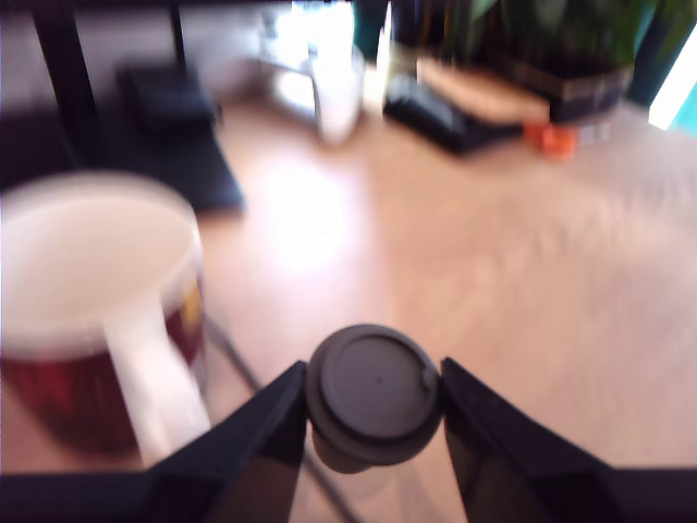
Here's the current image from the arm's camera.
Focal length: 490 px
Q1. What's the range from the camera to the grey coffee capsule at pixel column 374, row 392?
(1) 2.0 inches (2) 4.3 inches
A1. 2

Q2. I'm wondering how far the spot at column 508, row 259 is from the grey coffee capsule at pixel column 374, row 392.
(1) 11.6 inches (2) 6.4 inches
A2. 1

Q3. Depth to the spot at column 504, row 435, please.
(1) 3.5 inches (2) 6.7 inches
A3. 1

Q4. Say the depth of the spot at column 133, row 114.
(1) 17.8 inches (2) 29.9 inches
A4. 1

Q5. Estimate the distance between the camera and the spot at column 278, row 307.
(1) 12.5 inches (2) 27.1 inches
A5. 1

